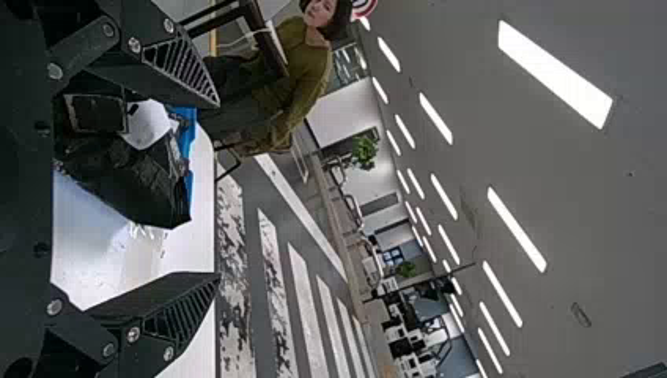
Operator: What's the straight distance from the surface at 526,309 over to the surface at 510,109?
Robot: about 3.45 m
Operator: camera to the surface at 535,307 distance pls
Robot: about 4.88 m
Operator: What's the distance to the surface at 526,309 from the camera position?
Robot: about 5.29 m
Operator: I want to know how far the surface at 486,230 is from the camera.
Robot: about 5.67 m
Operator: What's the depth to the surface at 523,100?
Robot: about 3.22 m
Operator: Camera distance of the surface at 334,163?
Robot: about 8.37 m
Operator: What's nearer the camera in this picture, the surface at 510,109 or the surface at 593,129?
Robot: the surface at 593,129
Operator: How far is the surface at 334,163 located from the surface at 593,129?
Robot: about 6.24 m
